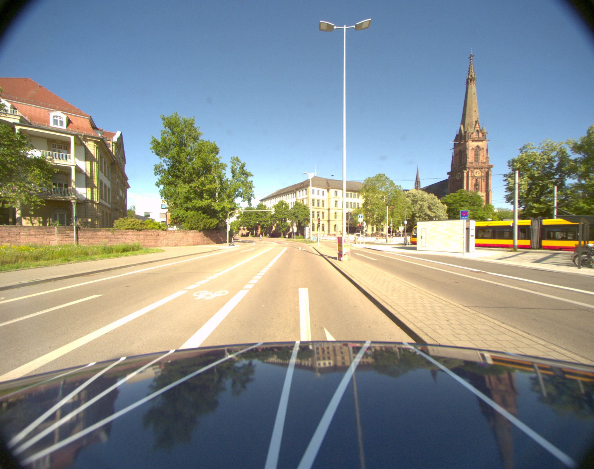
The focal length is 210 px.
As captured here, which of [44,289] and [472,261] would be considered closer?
[44,289]

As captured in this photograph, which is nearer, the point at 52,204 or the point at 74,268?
the point at 74,268

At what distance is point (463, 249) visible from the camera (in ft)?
56.0

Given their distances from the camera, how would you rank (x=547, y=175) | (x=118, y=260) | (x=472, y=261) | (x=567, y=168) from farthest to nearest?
(x=547, y=175)
(x=567, y=168)
(x=118, y=260)
(x=472, y=261)

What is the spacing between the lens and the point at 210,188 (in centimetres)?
3162

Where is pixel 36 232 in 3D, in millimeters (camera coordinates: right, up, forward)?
(-23241, 349, 18495)

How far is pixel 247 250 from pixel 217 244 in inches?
572

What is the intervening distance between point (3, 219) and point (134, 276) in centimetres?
3634

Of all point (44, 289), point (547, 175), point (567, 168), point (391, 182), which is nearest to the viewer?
point (44, 289)

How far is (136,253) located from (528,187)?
69.8 meters

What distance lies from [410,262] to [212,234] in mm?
30155

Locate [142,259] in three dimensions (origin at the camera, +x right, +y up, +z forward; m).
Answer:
(-10.70, -1.56, 14.30)

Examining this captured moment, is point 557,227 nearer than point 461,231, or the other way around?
point 461,231

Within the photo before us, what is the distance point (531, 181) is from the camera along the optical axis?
42432mm

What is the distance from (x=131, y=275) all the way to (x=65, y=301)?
4.07 m

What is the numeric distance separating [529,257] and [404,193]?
58.6 meters

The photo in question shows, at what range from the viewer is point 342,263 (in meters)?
10.8

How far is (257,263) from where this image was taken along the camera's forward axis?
1280 centimetres

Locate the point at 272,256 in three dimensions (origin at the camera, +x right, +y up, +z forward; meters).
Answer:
(-1.97, -1.55, 16.07)

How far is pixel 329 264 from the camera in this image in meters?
11.1

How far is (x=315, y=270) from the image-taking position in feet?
32.0

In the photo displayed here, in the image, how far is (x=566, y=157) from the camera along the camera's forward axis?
39766 mm

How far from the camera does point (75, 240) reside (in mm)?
19932
